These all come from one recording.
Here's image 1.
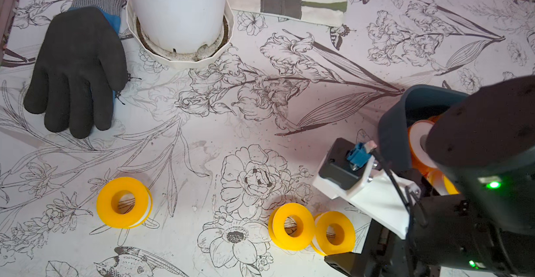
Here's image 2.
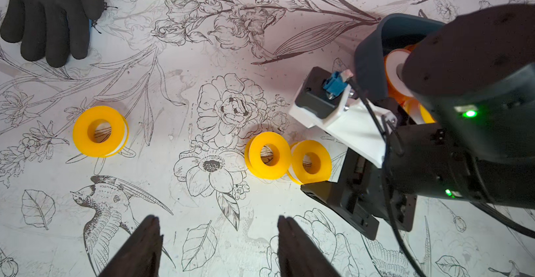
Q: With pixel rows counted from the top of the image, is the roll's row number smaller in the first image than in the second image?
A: No
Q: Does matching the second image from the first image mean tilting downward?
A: Yes
